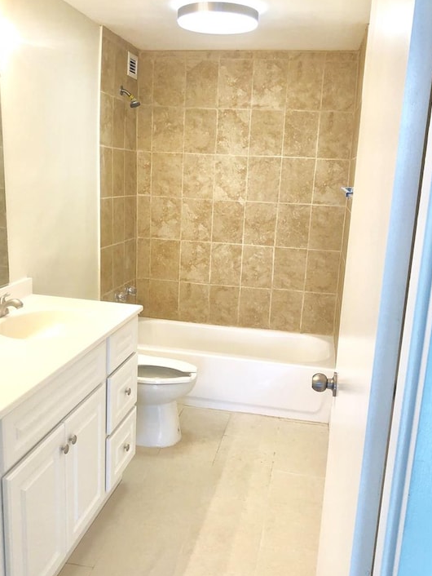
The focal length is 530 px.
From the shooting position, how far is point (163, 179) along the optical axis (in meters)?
3.82

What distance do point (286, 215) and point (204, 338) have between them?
1061 mm

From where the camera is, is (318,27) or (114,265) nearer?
(318,27)

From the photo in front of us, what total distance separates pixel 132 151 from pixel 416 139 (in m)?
3.26

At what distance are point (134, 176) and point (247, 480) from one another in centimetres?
224

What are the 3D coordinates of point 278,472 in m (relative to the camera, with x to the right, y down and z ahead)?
(0.32, 0.94, 2.69)

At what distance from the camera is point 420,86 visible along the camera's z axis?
65 cm

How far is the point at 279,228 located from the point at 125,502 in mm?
2114

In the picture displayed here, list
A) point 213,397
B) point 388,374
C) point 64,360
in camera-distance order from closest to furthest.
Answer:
1. point 388,374
2. point 64,360
3. point 213,397

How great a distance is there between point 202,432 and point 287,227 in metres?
1.52

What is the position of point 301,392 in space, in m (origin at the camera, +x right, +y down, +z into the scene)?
(0.52, 0.64, 3.24)

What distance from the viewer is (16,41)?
2290 mm

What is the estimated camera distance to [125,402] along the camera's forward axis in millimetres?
2270

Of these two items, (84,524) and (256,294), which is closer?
(84,524)

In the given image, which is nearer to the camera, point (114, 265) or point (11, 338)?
point (11, 338)

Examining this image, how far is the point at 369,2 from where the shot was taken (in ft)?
8.21

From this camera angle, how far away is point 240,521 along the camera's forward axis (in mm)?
2296

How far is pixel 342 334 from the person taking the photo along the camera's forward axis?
136cm

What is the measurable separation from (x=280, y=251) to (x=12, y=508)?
2683 mm

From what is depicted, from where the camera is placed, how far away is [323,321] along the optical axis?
3.80 m

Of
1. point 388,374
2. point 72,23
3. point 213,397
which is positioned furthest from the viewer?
point 213,397

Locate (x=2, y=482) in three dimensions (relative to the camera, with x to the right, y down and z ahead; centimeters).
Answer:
(-56, 51, 138)

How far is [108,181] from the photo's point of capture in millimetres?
3330
